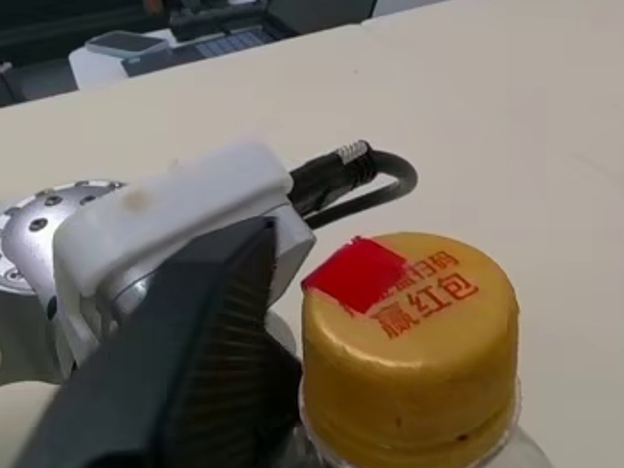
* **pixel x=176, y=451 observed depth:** 7 centimeters.
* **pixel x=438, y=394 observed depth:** 8 centimeters.
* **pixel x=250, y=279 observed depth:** 9 centimeters.
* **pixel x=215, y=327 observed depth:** 8 centimeters.
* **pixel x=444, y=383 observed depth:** 8 centimeters.
